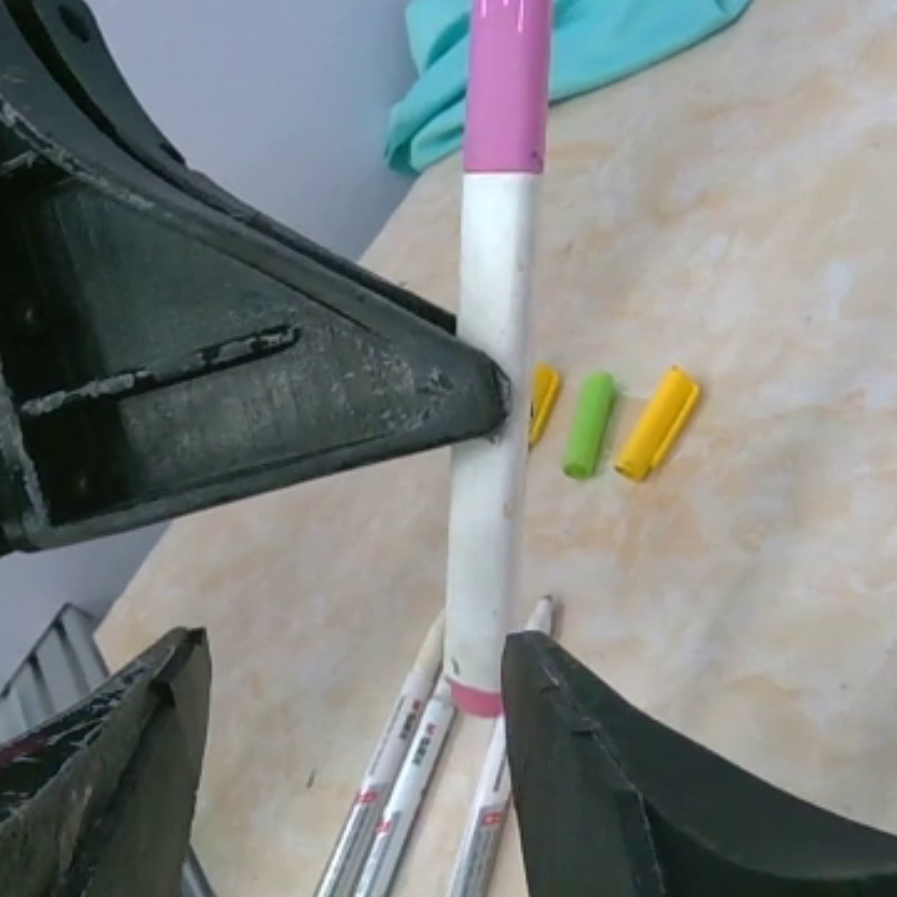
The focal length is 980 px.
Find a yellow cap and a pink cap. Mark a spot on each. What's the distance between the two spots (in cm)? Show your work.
Yellow cap: pixel (666, 414), depth: about 33.2 cm
Pink cap: pixel (512, 16), depth: about 13.6 cm
Difference across the image: about 8.6 cm
Depth difference = 33.2 - 13.6 = 19.6 cm
Total distance = sqrt(difference across the image^2 + depth difference^2) = sqrt(8.6^2 + 19.6^2) = 21.4 cm
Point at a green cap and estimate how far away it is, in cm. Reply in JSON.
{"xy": [594, 407], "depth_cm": 36.4}
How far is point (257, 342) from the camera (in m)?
0.16
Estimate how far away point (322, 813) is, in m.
0.37
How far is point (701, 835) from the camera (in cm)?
7.2
